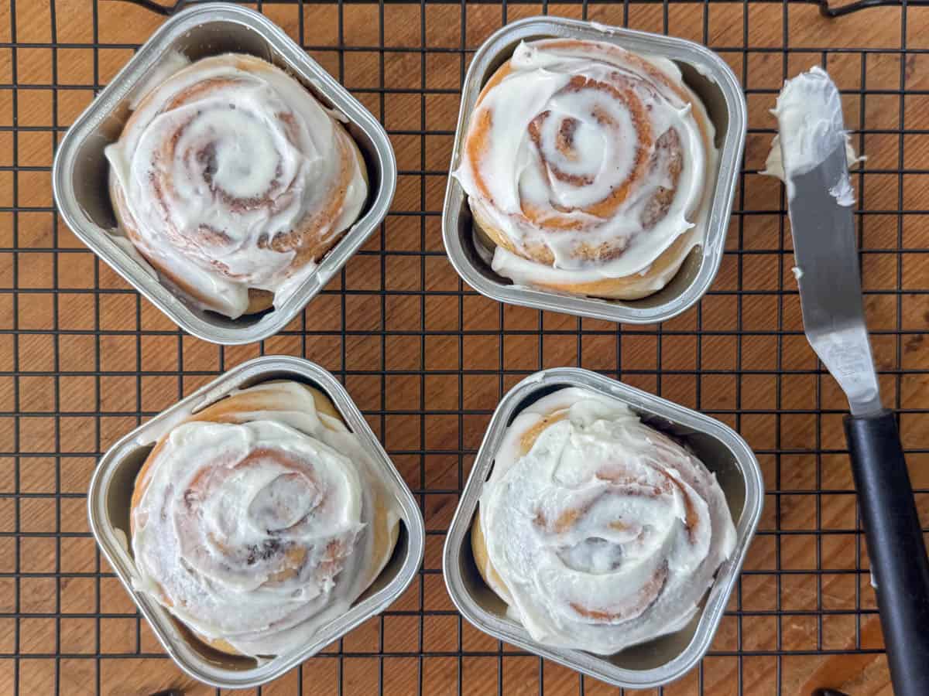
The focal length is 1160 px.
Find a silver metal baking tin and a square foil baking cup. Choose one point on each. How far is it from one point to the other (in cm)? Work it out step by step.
Silver metal baking tin: at (665, 421), depth ≈ 40.8 cm
Square foil baking cup: at (157, 617), depth ≈ 39.9 cm
Difference across the image ≈ 18.8 cm
Depth difference = 40.8 − 39.9 = 0.9 cm
Straight-line distance = √(difference across the image² + depth difference²) = √(18.8² + 0.9²) = 18.8 cm
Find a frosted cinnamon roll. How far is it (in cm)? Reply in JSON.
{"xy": [260, 520], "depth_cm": 38.2}
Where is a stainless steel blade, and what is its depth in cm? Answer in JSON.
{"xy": [828, 255], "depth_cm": 41.1}
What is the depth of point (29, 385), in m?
0.462
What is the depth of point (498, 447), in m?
0.405
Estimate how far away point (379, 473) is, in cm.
40.2
